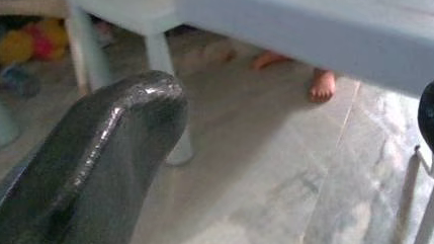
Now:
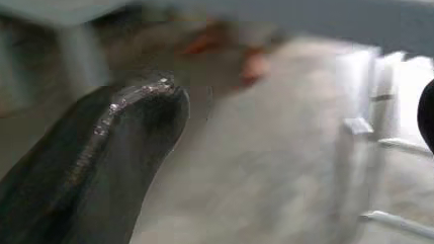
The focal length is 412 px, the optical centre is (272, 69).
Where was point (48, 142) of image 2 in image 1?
on the gripper
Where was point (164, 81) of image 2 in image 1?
on the gripper
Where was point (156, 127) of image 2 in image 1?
on the gripper
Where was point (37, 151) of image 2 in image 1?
on the gripper
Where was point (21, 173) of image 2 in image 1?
on the gripper
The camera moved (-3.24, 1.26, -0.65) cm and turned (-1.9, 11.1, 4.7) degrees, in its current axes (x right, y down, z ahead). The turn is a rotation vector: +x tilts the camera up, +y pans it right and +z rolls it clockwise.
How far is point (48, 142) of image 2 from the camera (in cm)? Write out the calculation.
In image 1: it moves with the camera, so can't triangulate
Depth by eye ≈ 6.5 cm
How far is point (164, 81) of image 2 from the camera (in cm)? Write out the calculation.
In image 1: it moves with the camera, so can't triangulate
Depth by eye ≈ 9.4 cm
